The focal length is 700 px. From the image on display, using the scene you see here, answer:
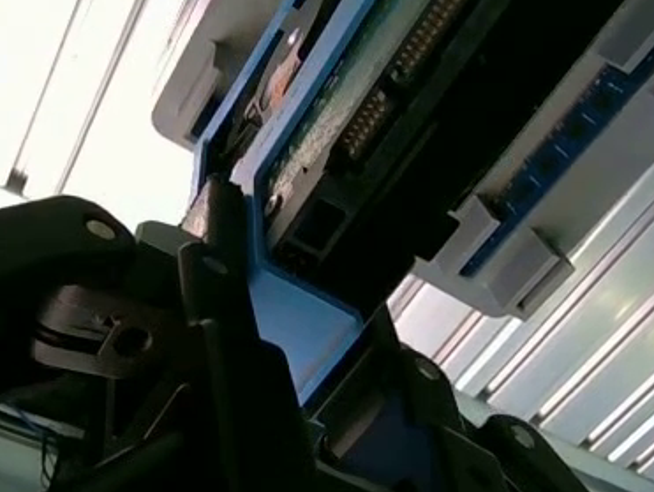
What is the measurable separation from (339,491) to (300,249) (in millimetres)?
54

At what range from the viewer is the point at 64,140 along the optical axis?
1.019ft

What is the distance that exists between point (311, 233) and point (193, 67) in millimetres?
186

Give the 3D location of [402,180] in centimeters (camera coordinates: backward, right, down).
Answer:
(-12.7, 1.3, -1.1)

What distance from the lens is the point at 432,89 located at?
12.1cm

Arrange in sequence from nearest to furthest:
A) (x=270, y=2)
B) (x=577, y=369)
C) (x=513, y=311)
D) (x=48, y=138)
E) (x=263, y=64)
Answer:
(x=263, y=64), (x=270, y=2), (x=48, y=138), (x=513, y=311), (x=577, y=369)

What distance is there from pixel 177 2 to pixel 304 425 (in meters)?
0.244

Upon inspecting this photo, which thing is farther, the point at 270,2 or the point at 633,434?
the point at 633,434

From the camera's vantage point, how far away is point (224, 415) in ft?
0.267

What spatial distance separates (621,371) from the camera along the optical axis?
16.05 inches

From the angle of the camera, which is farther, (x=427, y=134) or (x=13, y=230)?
(x=427, y=134)

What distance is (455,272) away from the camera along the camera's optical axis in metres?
0.331

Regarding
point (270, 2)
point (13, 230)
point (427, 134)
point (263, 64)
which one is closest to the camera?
point (13, 230)

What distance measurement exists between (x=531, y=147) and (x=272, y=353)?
25.8 cm

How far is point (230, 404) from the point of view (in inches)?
3.28

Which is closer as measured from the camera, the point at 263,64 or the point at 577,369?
the point at 263,64

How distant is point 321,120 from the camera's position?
0.142 m

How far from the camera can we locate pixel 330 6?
0.188m

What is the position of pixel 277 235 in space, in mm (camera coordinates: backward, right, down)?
(-134, -10, -2)

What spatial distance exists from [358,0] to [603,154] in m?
0.221

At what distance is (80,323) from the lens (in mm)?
104

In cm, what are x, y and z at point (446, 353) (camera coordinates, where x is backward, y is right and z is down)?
(-39.0, 6.4, 5.9)

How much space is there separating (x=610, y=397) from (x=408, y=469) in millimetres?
349
